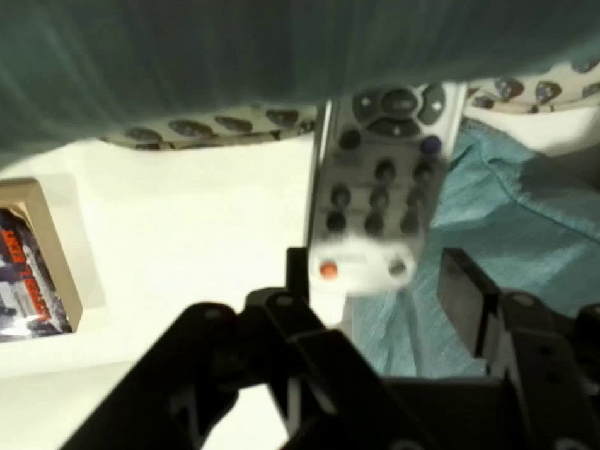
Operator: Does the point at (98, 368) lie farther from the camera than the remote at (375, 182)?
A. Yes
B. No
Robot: A
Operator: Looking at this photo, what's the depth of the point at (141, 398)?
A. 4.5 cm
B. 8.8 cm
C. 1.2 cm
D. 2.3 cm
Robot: B
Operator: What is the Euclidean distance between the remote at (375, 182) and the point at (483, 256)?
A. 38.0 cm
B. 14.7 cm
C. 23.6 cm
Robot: B
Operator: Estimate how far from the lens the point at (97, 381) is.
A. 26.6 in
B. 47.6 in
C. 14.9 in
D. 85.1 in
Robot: C
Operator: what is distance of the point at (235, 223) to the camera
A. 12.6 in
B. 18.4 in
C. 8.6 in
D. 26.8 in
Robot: A
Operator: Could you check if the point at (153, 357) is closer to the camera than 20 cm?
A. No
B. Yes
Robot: B
